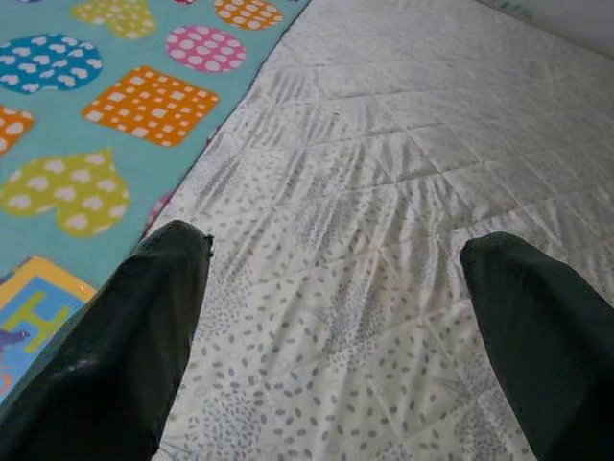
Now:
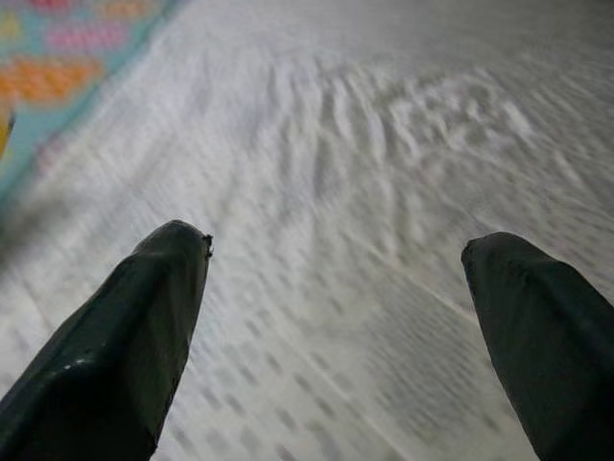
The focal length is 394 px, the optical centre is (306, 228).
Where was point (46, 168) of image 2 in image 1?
hidden
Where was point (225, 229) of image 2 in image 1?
[282, 355]
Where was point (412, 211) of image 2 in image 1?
[432, 379]
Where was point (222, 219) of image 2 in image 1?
[281, 342]
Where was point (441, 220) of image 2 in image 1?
[452, 397]
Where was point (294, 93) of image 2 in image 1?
[373, 194]
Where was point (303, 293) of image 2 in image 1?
[325, 443]
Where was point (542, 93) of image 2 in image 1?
[599, 256]
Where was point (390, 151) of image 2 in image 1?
[436, 298]
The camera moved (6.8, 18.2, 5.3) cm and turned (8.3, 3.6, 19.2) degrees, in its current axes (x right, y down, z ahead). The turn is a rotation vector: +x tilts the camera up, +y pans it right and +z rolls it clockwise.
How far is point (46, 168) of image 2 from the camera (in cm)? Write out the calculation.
In image 1: hidden, so can't triangulate
Estimated depth ≈ 35.3 cm
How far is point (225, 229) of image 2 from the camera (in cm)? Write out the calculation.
In image 1: (282, 355)
Lens distortion: small
Without the rotation = (282, 355) rotated by (-8.3, -3.6, -19.2) degrees = (311, 426)
Shift in y = 426 − 229 = 197 px
Pixels from centre = 426 − 228 = 198 px
Depth = (focal length × move down − pixels from centre × move ahead) / shift = (394 × 18.2 − 198 × 5.3) / 197 = (7170.8 − 1049.4) / 197 = 6121.4 / 197 = 31.1 cm
